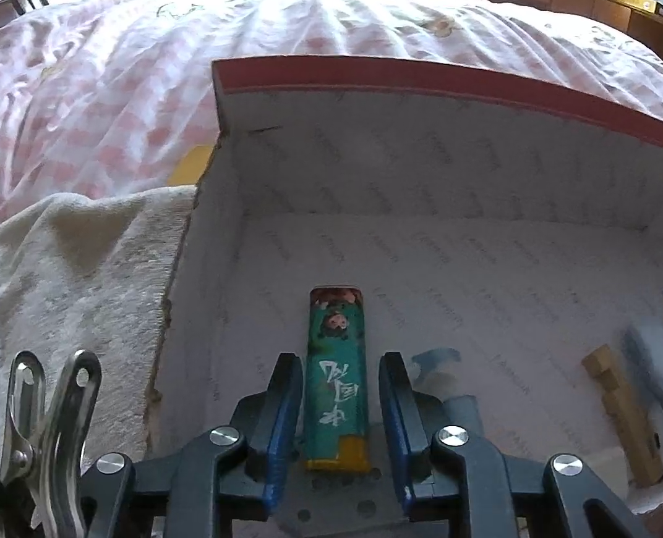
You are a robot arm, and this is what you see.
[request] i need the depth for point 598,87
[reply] 306 millimetres
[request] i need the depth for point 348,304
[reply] 159 millimetres
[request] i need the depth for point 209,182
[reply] 148 millimetres
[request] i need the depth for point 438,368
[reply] 132 millimetres
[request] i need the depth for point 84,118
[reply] 280 millimetres
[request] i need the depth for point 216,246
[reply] 160 millimetres
